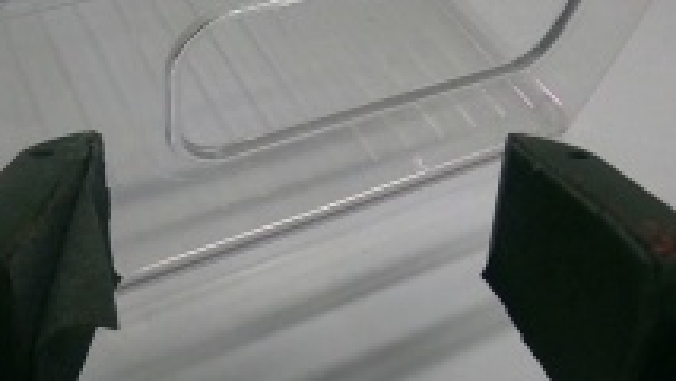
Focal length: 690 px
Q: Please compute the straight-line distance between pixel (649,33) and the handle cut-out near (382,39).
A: approximately 9.2 centimetres
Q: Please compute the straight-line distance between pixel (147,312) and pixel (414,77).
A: approximately 10.3 centimetres
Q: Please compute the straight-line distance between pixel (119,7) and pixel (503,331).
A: approximately 11.0 centimetres
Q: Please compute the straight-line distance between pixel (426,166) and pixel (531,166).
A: approximately 8.2 centimetres
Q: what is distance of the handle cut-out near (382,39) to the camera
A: approximately 21.0 centimetres
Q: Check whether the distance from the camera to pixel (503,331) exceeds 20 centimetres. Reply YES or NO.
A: NO
